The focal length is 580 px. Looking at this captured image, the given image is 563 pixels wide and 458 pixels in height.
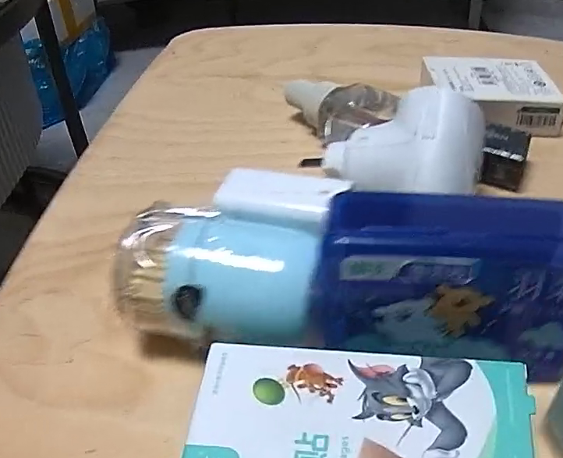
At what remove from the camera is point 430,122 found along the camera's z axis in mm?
227

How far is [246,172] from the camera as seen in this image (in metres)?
0.229

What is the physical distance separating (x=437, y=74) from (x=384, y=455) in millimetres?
244

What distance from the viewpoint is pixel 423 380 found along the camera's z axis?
157mm

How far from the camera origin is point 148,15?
1.601m

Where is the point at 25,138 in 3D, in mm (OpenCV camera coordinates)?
(-295, -114, 626)

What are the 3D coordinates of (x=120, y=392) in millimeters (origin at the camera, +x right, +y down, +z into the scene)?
(-60, 57, 203)

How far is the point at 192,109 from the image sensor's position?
1.200ft

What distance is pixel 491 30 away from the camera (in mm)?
1447

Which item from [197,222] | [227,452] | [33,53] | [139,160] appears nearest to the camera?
[227,452]

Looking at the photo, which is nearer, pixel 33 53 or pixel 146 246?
pixel 146 246

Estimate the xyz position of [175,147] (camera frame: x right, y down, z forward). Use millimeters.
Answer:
(-61, -47, 330)

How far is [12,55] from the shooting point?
0.609 m

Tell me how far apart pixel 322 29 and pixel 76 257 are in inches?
11.44

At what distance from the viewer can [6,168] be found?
586 mm

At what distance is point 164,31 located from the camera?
5.050 ft

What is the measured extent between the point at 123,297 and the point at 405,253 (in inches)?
3.74

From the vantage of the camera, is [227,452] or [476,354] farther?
[476,354]

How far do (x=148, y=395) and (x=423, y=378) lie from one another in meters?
0.100

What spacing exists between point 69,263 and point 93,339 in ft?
0.176

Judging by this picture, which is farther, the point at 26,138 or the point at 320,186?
the point at 26,138

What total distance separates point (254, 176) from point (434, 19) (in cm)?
140.3

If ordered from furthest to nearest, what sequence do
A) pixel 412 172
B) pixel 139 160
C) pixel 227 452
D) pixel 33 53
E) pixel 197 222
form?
pixel 33 53, pixel 139 160, pixel 412 172, pixel 197 222, pixel 227 452
